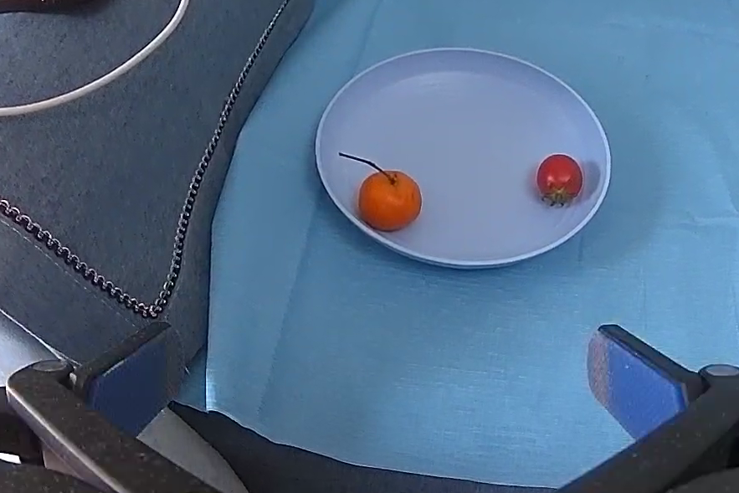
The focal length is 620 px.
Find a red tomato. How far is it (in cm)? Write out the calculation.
Pixel: (558, 176)
Edge pixels: (559, 154), (559, 206)
Span in pixels = 206 - 154 = 52 px
True span ≈ 3.4 cm
Depth = focal length * true span / span in pixels = 620 * 3.4 / 52 = 40.5 cm
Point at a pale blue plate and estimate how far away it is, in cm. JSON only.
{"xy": [456, 88], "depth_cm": 47.1}
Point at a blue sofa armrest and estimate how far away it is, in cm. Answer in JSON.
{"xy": [114, 140], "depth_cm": 30.0}
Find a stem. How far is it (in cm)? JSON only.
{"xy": [374, 165], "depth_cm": 41.8}
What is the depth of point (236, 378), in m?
0.30
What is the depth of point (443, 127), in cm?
44.8
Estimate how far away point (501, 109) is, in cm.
45.7
